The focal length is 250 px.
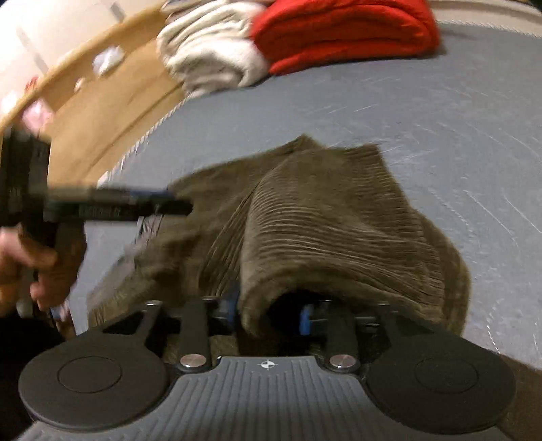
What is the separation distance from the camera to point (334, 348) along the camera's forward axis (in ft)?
0.209

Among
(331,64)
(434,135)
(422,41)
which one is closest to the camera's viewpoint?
(434,135)

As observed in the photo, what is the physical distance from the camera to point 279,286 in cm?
9.8

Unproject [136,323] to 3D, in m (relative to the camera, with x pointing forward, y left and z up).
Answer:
(0.079, 0.048, -0.033)

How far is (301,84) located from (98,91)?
845 millimetres

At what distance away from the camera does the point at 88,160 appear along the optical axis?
0.836 m

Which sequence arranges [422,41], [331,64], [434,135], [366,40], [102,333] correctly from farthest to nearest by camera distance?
[331,64] > [366,40] > [422,41] > [434,135] > [102,333]

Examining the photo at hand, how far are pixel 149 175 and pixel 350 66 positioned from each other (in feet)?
2.435

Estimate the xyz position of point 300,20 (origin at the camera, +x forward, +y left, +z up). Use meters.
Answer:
(0.552, -0.088, 0.614)

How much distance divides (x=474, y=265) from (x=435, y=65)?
0.551 meters

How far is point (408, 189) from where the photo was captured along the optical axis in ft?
0.924

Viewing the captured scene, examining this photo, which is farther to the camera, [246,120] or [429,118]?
[246,120]

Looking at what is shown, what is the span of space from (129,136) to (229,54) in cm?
58.3

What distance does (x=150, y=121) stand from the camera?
108.0 centimetres

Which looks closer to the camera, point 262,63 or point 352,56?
point 352,56

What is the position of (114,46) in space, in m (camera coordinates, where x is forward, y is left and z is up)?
(0.775, 0.723, 0.857)

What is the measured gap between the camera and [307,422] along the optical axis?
3.9cm

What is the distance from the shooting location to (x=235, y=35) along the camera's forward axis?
0.748 m

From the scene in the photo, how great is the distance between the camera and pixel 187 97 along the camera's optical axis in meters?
1.195

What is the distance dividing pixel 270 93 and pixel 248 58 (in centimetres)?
18.9

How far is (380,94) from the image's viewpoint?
448 mm

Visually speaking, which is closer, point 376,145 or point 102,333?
point 102,333

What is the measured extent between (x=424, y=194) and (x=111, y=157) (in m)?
1.143
